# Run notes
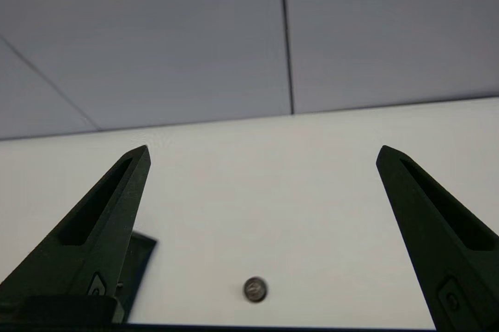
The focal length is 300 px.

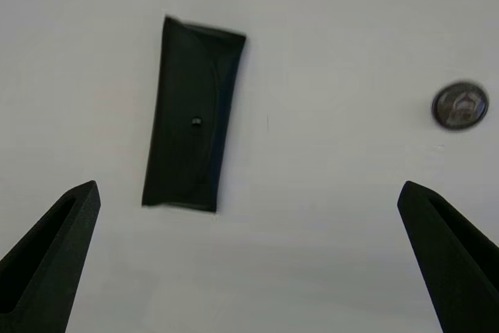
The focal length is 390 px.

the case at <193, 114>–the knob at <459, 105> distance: 8.3 inches
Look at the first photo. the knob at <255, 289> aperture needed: 1.3 inches
